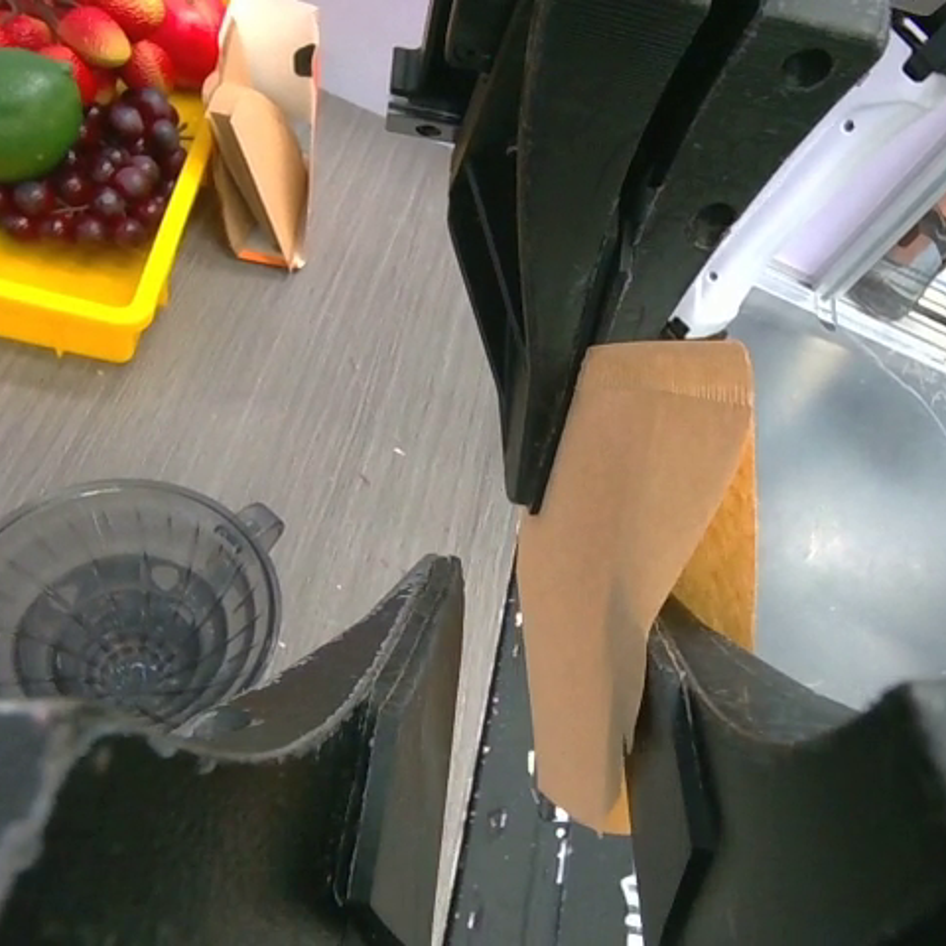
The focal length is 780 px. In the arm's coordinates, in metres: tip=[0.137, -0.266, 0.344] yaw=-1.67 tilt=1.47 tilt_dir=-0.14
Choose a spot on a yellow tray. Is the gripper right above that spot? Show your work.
Yellow tray: at (69, 300)
Spot straight below the gripper: (311, 837)
Error right in the picture: about -0.185 m
Error up in the picture: about 0.261 m
Picture right, in the arm's axes = (cos(yaw), sin(yaw)) = (cos(-1.67), sin(-1.67)) = (-0.099, -0.995)
Picture up, in the arm's axes = (-sin(yaw), cos(yaw)) = (0.995, -0.099)
Move = error right * picture right + error up * picture up = -0.185 * (-0.099, -0.995) + 0.261 * (0.995, -0.099) = (0.278, 0.158) m
Target = tip + move = (0.137, -0.266) + (0.278, 0.158) = (0.415, -0.108) m
Length of the move = sqrt(0.278^2 + 0.158^2) = 0.320 m
Lined up (within 0.02 m)? 0.320 >= 0.02, so no
